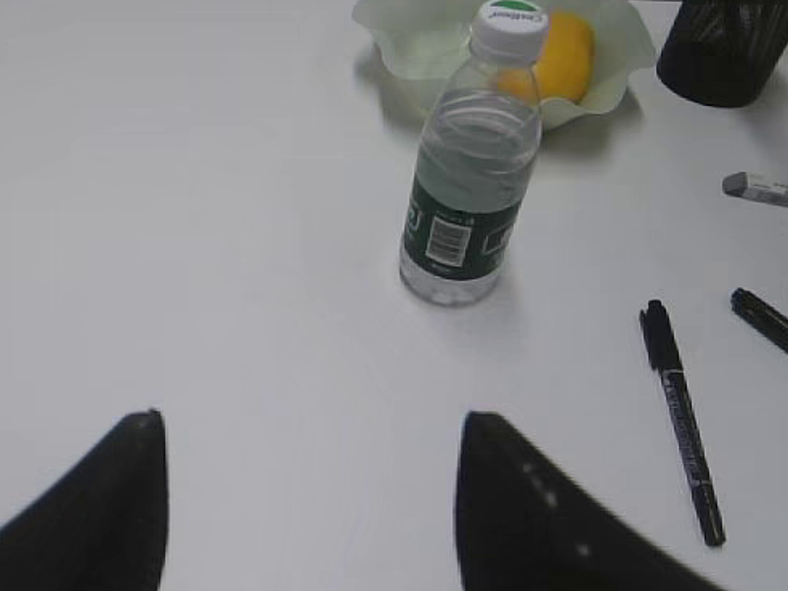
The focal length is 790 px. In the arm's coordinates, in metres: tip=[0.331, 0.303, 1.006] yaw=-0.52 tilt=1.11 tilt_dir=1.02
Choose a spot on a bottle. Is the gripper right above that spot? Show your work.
Bottle: pixel (482, 127)
Going straight down, the gripper lands: below the image
Offset right in the image ≈ 0.094 m
Offset up in the image ≈ 0.243 m
Image right, in the arm's axes = (cos(yaw), sin(yaw)) = (cos(-0.52), sin(-0.52)) = (0.868, -0.497)
Image up, in the arm's axes = (-sin(yaw), cos(yaw)) = (0.497, 0.868)
Move = offset right × image right + offset up × image up = 0.094 × (0.868, -0.497) + 0.243 × (0.497, 0.868) = (0.202, 0.164) m
Goal = tip + move = (0.331, 0.303) + (0.202, 0.164) = (0.533, 0.467) m
Length of the move = √(0.202² + 0.164²) = 0.260 m
Lined up (within 0.02 m)? 0.260 ≥ 0.02, so no
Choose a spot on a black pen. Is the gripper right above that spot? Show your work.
Black pen: pixel (657, 331)
Going straight down, the gripper lands: below the image
Offset right in the image ≈ 0.214 m
Offset up in the image ≈ 0.212 m
Image right, in the arm's axes = (cos(yaw), sin(yaw)) = (cos(-0.52), sin(-0.52)) = (0.868, -0.497)
Image up, in the arm's axes = (-sin(yaw), cos(yaw)) = (0.497, 0.868)
Move = offset right × image right + offset up × image up = 0.214 × (0.868, -0.497) + 0.212 × (0.497, 0.868) = (0.291, 0.078) m
Goal = tip + move = (0.331, 0.303) + (0.291, 0.078) = (0.622, 0.381) m
Length of the move = √(0.291² + 0.078²) = 0.301 m
Lined up (within 0.02 m)? 0.301 ≥ 0.02, so no
